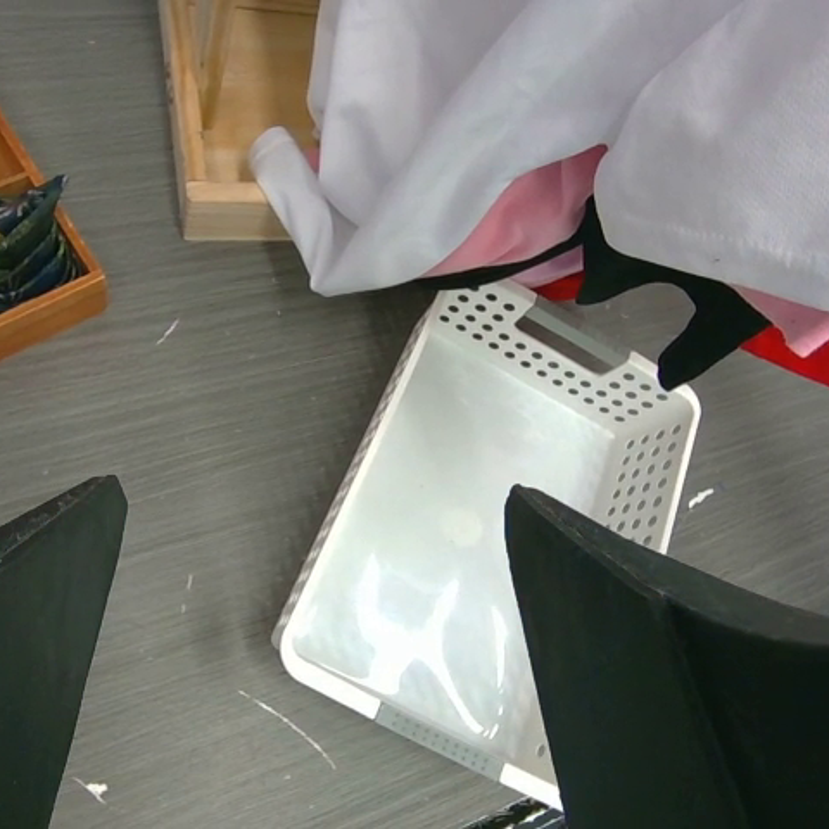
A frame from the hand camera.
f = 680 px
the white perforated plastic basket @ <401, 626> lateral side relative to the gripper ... Right.
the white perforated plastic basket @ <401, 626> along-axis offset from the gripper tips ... 10 cm.
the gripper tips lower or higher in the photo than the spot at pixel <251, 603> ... Higher.
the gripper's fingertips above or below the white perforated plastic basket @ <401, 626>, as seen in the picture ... Above.
